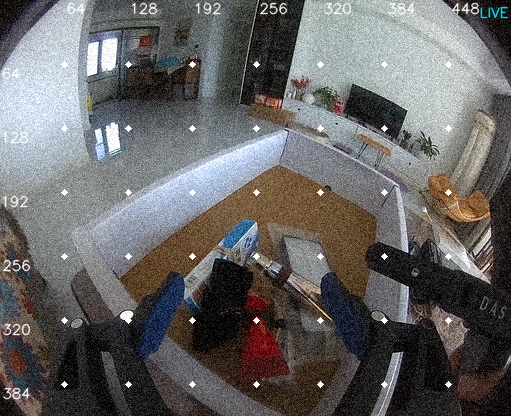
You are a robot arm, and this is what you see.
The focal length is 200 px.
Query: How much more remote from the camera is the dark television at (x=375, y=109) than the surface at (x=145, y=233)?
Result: By about 1.808m.
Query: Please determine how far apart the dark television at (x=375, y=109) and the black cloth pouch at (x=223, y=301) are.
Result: approx 3.069m
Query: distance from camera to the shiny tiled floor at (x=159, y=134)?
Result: Roughly 1.961m.
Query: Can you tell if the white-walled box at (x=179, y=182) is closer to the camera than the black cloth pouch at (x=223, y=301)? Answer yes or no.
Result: No.
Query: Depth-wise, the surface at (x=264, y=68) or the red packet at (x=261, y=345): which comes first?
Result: It's the red packet at (x=261, y=345).
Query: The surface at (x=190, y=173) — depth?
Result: That's 0.254m.
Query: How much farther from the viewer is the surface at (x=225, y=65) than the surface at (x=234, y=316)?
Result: Looks like 3.238m.
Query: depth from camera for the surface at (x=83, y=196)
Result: It's about 1.098m away.
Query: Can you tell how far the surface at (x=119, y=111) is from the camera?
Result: Approximately 2.645m.
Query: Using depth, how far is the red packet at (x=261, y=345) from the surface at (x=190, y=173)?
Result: Straight line: 0.224m.
